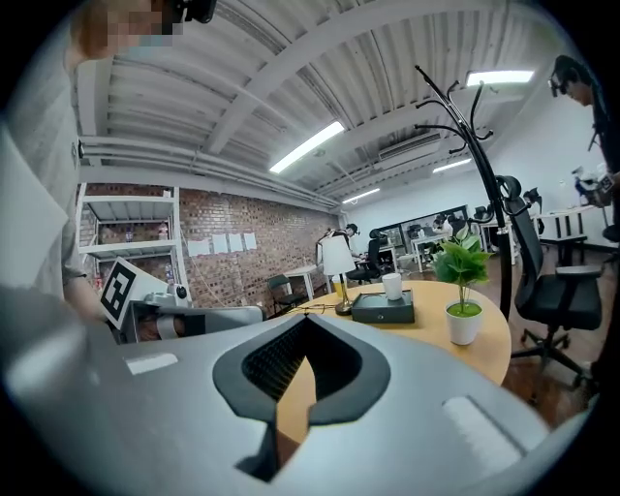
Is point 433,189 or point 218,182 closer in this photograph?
point 218,182

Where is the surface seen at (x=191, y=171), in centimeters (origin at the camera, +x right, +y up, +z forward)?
(-182.4, 111.9, 180.1)

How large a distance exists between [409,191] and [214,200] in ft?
18.619

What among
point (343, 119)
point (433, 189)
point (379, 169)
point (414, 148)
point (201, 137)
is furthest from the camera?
point (433, 189)

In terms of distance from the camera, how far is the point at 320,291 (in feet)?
11.586

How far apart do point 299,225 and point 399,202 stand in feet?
12.186

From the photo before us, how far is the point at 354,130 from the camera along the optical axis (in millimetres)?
2143

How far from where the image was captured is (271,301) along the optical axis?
2.639m

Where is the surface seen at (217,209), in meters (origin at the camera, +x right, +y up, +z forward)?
(-1.479, 0.553, 2.145)

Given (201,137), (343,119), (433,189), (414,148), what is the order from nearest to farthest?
(201,137) < (343,119) < (414,148) < (433,189)

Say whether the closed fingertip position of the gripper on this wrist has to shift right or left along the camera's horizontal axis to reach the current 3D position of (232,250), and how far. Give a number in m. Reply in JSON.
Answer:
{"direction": "left", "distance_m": 1.232}

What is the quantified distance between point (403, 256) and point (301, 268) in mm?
4027

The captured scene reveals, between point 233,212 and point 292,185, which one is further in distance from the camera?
point 292,185

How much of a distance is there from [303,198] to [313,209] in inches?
28.08

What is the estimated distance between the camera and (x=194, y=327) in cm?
10.4

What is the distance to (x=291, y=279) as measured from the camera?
314.5 centimetres

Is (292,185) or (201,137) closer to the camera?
(201,137)

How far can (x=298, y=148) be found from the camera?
1.703 m

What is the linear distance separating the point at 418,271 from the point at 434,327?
3.518m

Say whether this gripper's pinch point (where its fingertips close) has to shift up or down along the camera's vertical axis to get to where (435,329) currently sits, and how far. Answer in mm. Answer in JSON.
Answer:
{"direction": "down", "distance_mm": 224}

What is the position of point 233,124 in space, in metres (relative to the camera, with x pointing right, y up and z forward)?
(-0.866, 1.388, 1.325)

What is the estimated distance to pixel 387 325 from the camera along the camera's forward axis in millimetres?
474

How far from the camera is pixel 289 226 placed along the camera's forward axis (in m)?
3.538

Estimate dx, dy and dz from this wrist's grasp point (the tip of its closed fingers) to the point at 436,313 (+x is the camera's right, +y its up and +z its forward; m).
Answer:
(0.490, -0.211, 0.314)

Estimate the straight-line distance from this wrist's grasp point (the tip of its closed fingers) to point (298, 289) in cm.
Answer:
330.2

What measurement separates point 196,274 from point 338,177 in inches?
161.79

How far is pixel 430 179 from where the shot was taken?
12.920 feet
